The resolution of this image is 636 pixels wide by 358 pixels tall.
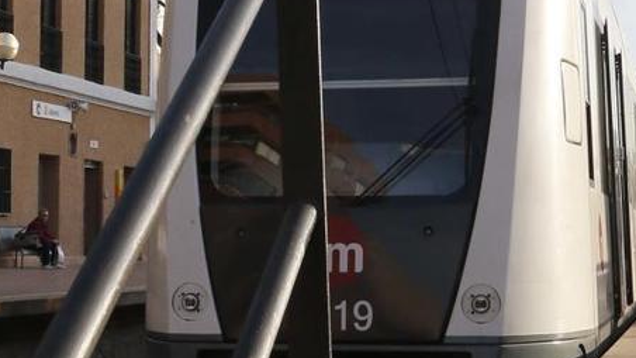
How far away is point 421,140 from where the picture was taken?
6558 mm

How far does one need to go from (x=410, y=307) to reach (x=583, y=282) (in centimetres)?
106

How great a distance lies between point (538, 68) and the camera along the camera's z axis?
656cm

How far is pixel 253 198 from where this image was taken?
21.7 ft

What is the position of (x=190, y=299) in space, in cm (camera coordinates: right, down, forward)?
(-53, 50, 653)

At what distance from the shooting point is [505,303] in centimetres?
625

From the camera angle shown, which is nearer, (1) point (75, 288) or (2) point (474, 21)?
(1) point (75, 288)

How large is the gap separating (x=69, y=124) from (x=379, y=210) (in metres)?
31.3

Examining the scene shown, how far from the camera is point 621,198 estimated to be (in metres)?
9.84

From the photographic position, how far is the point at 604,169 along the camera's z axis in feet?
27.5

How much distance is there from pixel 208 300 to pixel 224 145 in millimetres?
670

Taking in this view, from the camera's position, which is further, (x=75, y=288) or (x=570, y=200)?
(x=570, y=200)

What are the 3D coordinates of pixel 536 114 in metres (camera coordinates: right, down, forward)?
(0.92, -0.27, 6.52)

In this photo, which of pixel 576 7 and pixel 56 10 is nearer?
pixel 576 7

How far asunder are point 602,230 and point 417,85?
6.20 ft

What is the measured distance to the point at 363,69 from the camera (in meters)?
6.67

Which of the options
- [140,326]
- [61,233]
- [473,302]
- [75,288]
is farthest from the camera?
[61,233]

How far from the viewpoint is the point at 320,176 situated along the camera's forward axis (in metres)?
2.52

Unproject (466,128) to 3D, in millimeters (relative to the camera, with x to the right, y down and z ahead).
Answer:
(622, -210, 6528)

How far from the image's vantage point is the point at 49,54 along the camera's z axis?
120 ft

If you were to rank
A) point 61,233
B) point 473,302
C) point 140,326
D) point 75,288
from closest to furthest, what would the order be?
point 75,288
point 473,302
point 140,326
point 61,233

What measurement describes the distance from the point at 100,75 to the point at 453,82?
33379 millimetres

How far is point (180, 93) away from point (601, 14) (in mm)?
7560
